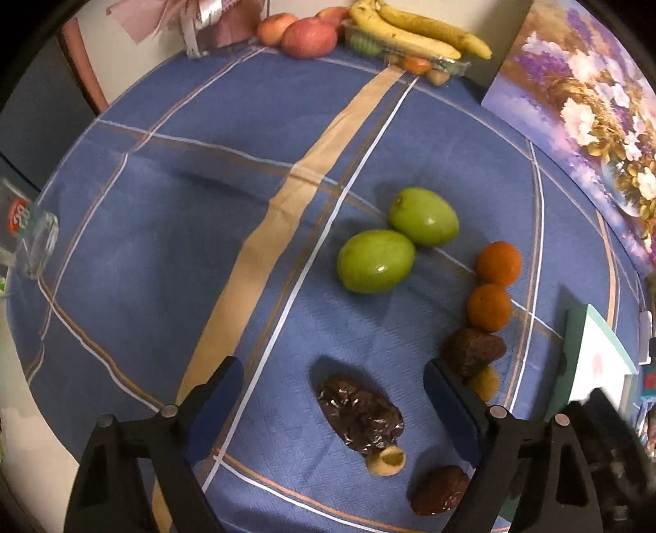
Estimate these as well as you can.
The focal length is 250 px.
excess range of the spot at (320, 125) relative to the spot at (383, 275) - 5 centimetres
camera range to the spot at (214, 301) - 15 centimetres
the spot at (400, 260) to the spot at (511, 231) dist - 14 centimetres
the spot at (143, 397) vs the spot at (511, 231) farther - the spot at (511, 231)
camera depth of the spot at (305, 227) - 17 centimetres
